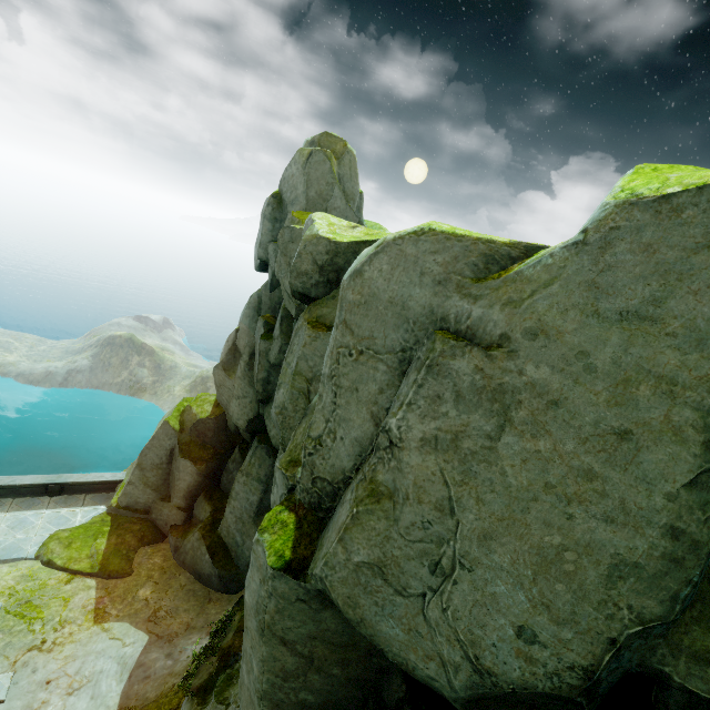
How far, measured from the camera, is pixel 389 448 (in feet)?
12.7

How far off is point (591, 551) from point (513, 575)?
67cm

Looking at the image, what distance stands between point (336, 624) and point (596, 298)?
4550 millimetres

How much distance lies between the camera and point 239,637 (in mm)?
10266

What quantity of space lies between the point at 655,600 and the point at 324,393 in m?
3.70

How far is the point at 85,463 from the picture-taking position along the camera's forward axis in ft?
135

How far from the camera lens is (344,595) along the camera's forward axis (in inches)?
151

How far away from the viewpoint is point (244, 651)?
5.46m

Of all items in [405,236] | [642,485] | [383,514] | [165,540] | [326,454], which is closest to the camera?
[642,485]

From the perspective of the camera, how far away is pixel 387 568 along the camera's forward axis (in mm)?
3648

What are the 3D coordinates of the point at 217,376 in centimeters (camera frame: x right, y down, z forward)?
(-709, 112, 1836)

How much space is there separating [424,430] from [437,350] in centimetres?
82

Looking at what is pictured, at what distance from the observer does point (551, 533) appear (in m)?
3.00

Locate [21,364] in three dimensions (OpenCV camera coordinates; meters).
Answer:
(-44.58, 1.26, 47.47)

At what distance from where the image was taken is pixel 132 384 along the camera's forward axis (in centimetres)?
5044

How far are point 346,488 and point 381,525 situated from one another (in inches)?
35.1

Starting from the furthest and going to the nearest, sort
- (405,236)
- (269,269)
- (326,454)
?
(269,269)
(326,454)
(405,236)

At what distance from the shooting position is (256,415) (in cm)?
1653

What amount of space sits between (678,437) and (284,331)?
12190 millimetres

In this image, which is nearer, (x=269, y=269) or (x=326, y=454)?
(x=326, y=454)

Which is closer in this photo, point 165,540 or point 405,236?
point 405,236

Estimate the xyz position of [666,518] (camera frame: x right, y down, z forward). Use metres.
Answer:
(2.31, 1.22, 2.64)

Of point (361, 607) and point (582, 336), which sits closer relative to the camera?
point (582, 336)
